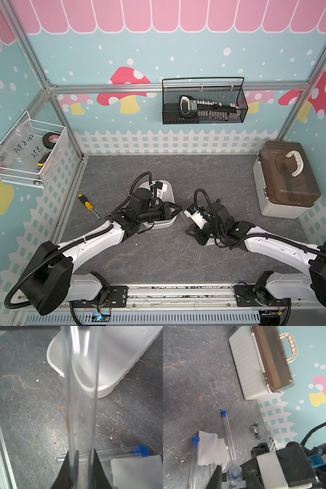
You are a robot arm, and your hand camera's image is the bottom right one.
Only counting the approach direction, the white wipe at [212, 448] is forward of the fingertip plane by 15 cm.
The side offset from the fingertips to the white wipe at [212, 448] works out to 5 cm to the left.
